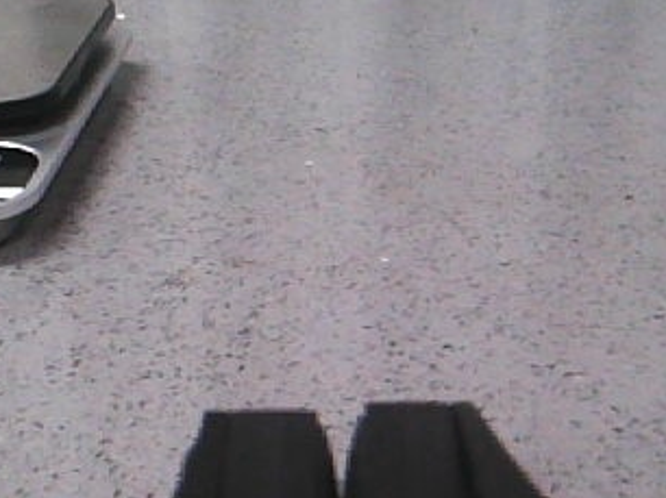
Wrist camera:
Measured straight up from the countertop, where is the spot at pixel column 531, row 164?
Around 0.0 inches

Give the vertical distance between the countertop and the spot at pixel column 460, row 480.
Around 3.9 inches

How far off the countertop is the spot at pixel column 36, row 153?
Around 0.8 inches

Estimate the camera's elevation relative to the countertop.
Around 6.5 inches

